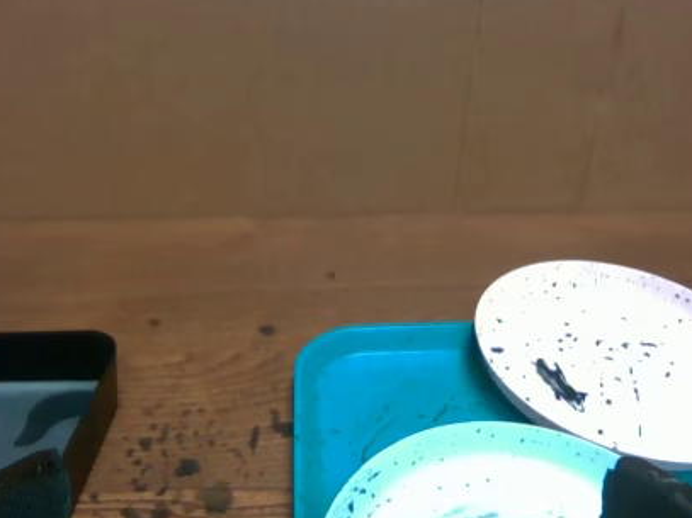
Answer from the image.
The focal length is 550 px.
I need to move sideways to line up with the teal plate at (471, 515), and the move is 6.8 centimeters to the right.
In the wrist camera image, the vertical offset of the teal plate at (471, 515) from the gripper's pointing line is 15.0 centimeters down.
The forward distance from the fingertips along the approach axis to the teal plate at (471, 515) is 12.5 centimeters.
